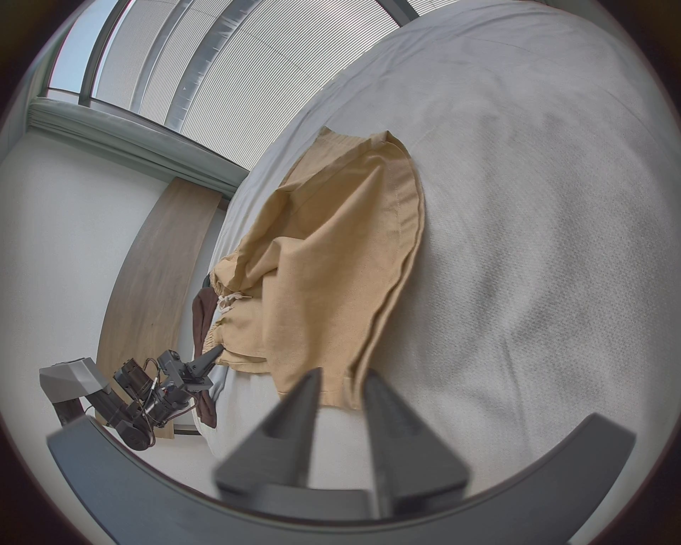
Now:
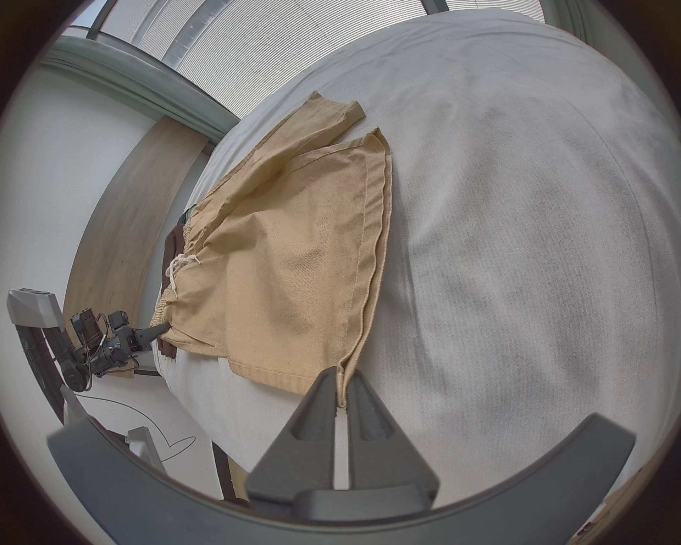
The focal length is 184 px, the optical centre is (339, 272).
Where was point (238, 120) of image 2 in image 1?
[248, 172]
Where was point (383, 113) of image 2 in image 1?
[413, 139]
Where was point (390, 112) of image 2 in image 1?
[422, 137]
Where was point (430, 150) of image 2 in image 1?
[498, 182]
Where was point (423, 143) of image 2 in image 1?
[485, 174]
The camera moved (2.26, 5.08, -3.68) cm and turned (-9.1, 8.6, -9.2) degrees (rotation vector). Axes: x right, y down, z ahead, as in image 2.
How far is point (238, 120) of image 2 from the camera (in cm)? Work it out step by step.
In image 1: (248, 172)
Lens distortion: too large to triangulate
Depth by eye ≈ 87.9 cm
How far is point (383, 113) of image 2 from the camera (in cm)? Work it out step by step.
In image 1: (413, 139)
Lens distortion: too large to triangulate
Depth by eye ≈ 18.5 cm
